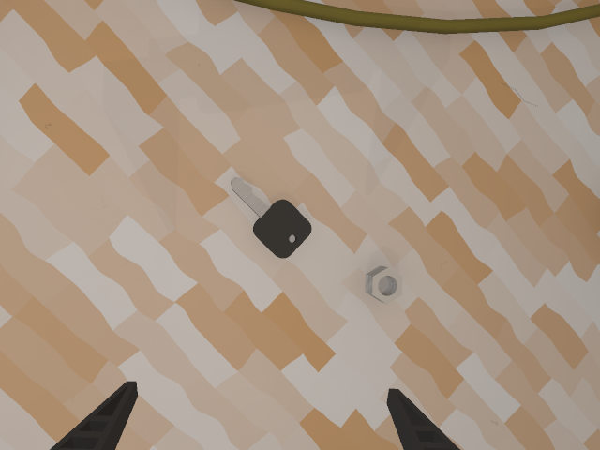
the depth at the nut at (391, 288)?
192mm
the depth at the key at (275, 221)?
176mm
the depth at pixel (79, 236)?
155mm
